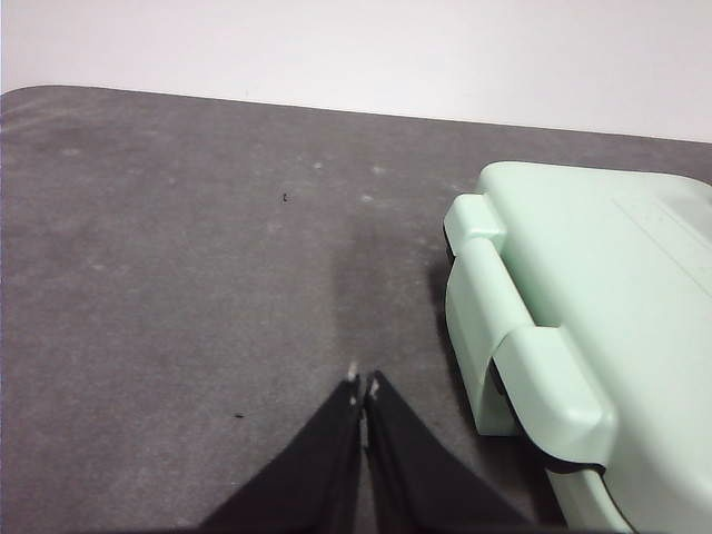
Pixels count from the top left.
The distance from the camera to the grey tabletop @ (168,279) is 331 mm.
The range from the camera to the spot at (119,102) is 608 mm.
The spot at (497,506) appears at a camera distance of 70 mm.
